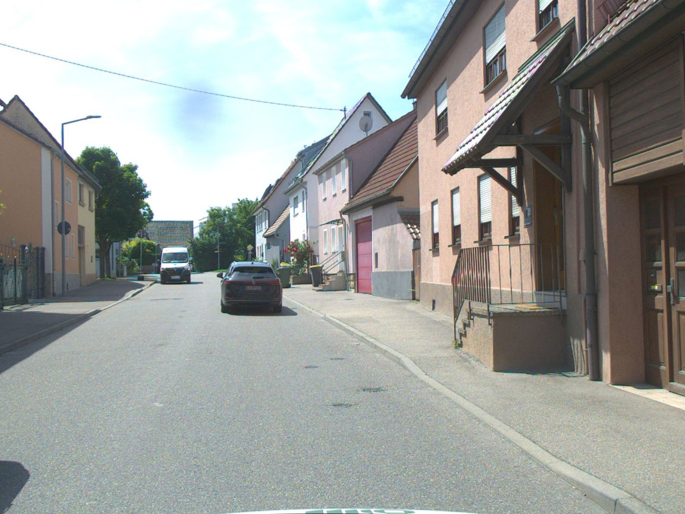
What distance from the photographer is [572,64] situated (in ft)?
27.4

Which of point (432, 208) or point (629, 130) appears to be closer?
point (629, 130)

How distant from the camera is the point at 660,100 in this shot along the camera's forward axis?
6925 mm

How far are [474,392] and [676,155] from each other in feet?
10.1

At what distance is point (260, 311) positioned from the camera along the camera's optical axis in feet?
68.3

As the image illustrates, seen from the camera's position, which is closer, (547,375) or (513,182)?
(547,375)

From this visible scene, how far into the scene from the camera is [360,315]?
684 inches

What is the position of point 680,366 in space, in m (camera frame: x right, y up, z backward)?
(3.57, -1.10, -7.40)

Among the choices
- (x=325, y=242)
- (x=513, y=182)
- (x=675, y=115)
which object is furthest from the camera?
(x=325, y=242)

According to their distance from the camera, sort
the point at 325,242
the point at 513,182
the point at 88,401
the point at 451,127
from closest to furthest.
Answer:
the point at 88,401 < the point at 513,182 < the point at 451,127 < the point at 325,242

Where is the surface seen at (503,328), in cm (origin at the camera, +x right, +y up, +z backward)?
(209, -89, -906)

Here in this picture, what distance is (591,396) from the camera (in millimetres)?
7075

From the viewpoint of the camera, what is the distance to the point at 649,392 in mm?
7246

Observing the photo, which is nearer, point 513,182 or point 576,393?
point 576,393

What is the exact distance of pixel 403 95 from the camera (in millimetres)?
20287

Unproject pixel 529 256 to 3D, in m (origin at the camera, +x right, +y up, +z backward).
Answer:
(2.84, 0.00, -10.59)

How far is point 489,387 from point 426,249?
38.6ft

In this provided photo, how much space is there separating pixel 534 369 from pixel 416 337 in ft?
11.1

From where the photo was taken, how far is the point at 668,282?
7.48 metres

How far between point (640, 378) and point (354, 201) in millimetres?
22171

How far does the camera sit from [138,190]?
175 ft

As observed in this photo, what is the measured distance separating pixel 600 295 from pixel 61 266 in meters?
28.9

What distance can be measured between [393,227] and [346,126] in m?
17.5
